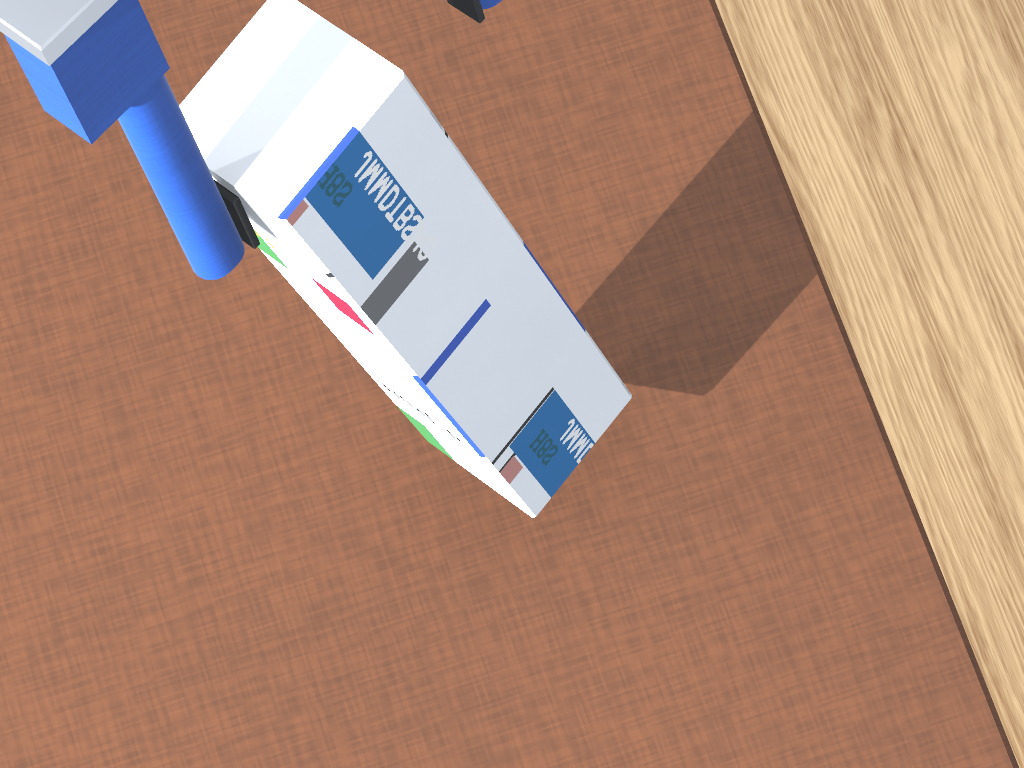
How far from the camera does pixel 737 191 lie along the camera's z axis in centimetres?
95.0

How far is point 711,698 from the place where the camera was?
90.2 centimetres

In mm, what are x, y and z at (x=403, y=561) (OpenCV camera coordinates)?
(-29, 47, 915)

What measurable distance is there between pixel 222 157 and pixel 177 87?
0.227m

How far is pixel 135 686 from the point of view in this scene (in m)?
0.903

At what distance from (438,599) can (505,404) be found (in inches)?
3.38

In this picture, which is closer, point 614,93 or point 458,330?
point 458,330

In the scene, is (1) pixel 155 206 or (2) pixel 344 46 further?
(1) pixel 155 206

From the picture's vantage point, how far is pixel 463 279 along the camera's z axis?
2.617 ft

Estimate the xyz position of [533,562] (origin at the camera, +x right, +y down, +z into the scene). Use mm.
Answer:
(6, 48, 915)

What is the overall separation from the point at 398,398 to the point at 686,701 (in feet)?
0.375

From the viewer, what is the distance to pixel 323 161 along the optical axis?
73.0 centimetres

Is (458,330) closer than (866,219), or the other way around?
(458,330)

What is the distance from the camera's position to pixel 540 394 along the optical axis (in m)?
0.856

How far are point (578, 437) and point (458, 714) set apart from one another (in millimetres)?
81

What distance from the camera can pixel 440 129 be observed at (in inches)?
29.74

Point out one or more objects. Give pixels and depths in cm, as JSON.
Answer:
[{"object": "box", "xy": [403, 251], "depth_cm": 77.1}]

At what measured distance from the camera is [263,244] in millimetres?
787
